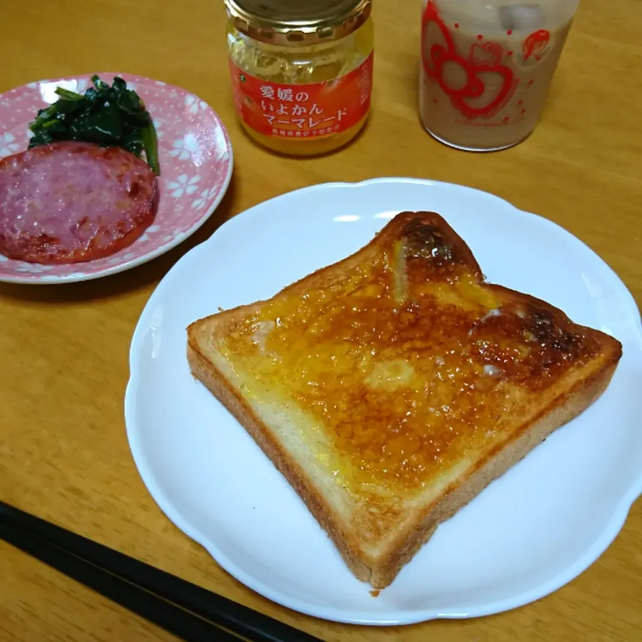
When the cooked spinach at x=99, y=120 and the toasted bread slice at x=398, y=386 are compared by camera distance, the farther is the cooked spinach.
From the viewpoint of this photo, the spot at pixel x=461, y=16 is 36.9 centimetres away.
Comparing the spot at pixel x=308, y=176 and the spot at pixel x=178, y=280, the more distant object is the spot at pixel x=308, y=176.
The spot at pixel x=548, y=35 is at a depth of 37.1 centimetres.
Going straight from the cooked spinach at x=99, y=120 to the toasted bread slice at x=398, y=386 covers 17.6 centimetres.
